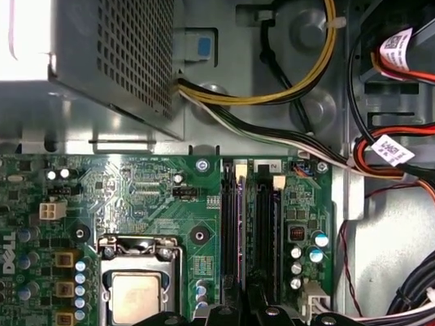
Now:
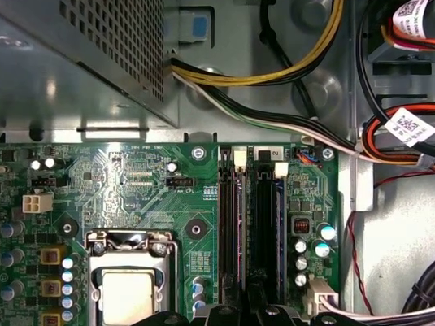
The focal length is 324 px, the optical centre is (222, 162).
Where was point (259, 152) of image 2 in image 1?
[259, 166]
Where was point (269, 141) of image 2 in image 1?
[268, 154]
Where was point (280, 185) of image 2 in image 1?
[277, 196]
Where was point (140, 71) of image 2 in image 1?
[153, 98]
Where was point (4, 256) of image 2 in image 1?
[21, 259]
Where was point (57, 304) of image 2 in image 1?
[70, 304]
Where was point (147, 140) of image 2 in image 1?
[155, 152]
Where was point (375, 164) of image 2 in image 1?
[365, 177]
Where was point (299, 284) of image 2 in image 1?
[294, 287]
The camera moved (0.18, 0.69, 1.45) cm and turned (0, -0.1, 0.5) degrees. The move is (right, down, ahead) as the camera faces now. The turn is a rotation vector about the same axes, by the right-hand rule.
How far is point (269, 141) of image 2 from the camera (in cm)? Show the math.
Match in image 1: (268, 154)
Lens distortion: small
With the camera's turn undone = (268, 154) rotated by (0, 0.1, -0.5) degrees = (269, 154)
Disparity in y = 154 - 141 = 13 px
Pixels from centre = 154 - 162 = -8 px
Depth = (focal length * move down - pixels from centre * move ahead) / disparity = (324 * 0.69 - (-8) * 1.45) / 13 = (223.56 - (-11.6)) / 13 = 235.16 / 13 = 18.1 cm
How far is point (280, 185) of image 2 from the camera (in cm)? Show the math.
Match in image 1: (277, 196)
Lens distortion: small
With the camera's turn undone = (277, 196) rotated by (0, 0.1, -0.5) degrees = (278, 196)
Disparity in y = 196 - 185 = 11 px
Pixels from centre = 196 - 162 = 34 px
Depth = (focal length * move down - pixels from centre * move ahead) / disparity = (324 * 0.69 - 34 * 1.45) / 11 = (223.56 - 49.3) / 11 = 174.26 / 11 = 15.8 cm
